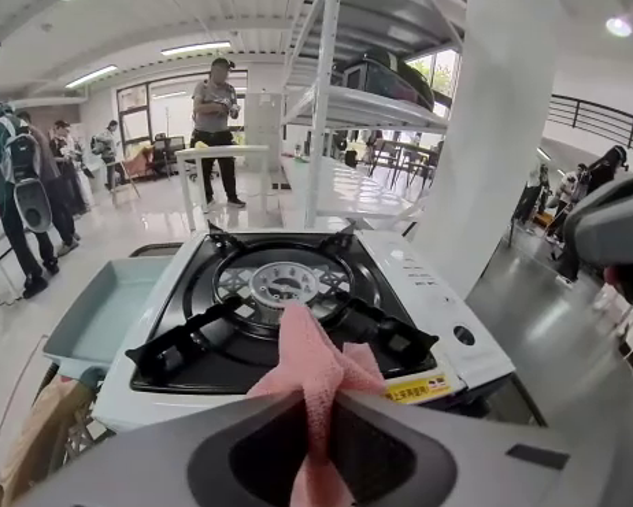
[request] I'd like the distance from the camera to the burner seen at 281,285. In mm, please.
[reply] Depth: 202 mm.
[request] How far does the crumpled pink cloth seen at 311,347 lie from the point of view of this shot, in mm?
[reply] Somewhere near 97 mm.
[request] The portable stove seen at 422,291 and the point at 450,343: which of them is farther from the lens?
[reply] Looks like the portable stove seen at 422,291.
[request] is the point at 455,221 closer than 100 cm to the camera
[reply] Yes.
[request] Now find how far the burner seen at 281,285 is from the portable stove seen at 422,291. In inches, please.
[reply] ~5.8 in
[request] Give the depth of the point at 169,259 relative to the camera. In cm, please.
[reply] 29.1 cm, roughly.
